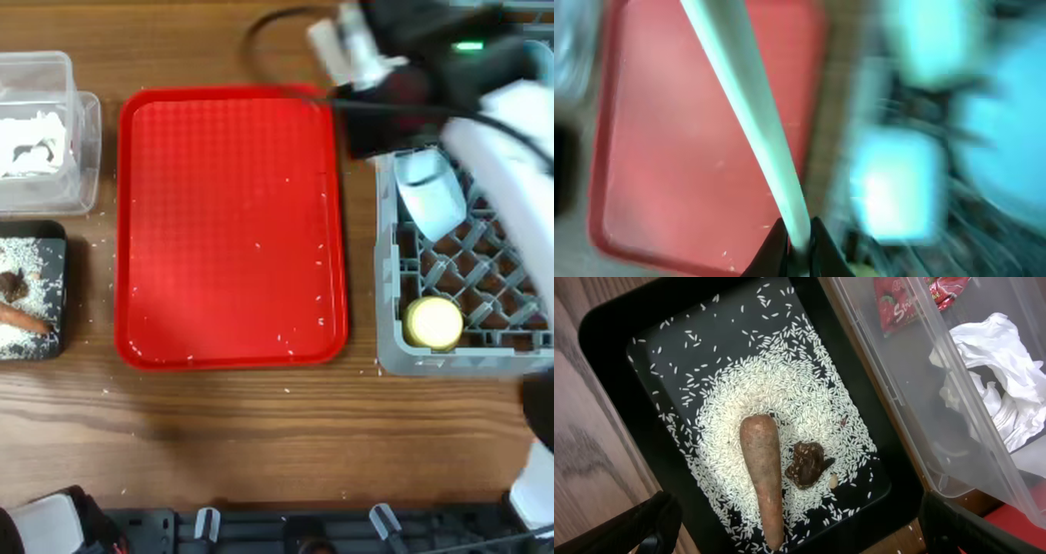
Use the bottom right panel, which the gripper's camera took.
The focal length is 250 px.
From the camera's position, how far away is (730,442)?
23.0 centimetres

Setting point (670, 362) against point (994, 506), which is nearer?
point (670, 362)

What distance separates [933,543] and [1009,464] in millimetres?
107

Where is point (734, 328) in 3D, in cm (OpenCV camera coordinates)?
(-6.1, -8.2, 23.3)

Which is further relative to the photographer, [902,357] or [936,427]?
[936,427]

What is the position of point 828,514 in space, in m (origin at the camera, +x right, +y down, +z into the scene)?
(0.027, 0.098, 0.246)

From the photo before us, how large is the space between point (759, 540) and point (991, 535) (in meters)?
0.218

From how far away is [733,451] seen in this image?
0.230m

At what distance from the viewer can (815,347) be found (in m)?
0.241

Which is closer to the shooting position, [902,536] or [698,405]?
[698,405]

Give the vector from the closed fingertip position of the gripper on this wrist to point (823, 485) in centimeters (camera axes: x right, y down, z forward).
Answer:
(2.3, 3.4, 14.9)

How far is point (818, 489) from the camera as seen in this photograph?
244mm

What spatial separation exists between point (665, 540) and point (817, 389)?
0.182 m

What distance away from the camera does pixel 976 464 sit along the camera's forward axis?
193 millimetres

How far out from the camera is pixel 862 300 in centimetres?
23.4

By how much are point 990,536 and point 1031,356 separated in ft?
0.987

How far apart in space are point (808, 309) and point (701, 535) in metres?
0.226

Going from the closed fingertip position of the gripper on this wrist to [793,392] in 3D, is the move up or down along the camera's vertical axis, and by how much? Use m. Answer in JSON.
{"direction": "up", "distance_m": 0.056}

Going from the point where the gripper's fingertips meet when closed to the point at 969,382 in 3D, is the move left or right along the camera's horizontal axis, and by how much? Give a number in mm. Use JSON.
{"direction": "right", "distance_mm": 104}

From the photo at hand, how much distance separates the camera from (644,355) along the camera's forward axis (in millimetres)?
224

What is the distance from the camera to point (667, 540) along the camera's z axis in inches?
3.44

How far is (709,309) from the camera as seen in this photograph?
0.230m

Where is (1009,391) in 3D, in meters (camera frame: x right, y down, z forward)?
(0.193, -0.022, 0.228)

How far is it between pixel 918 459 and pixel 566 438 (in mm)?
333

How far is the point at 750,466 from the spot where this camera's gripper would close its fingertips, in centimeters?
12.4
